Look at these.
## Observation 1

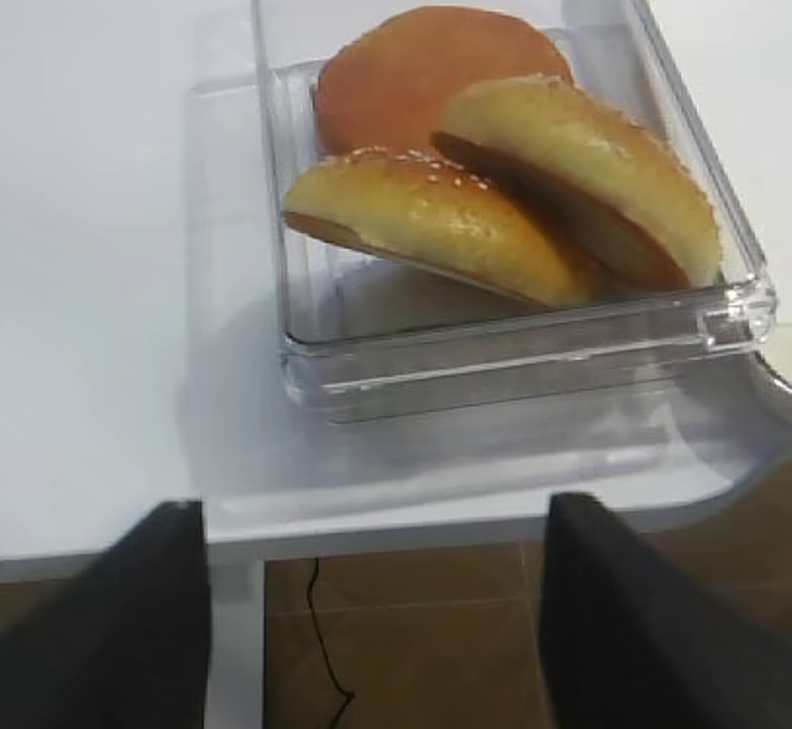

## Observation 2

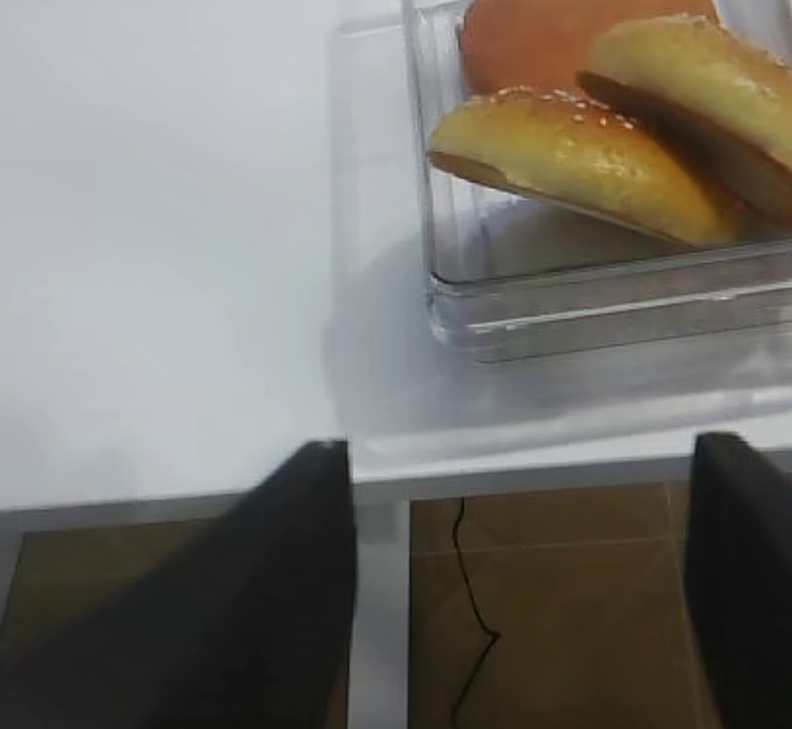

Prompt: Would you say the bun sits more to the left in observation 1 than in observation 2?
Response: yes

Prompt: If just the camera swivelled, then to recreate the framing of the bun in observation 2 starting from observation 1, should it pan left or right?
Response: left

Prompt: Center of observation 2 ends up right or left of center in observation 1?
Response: left

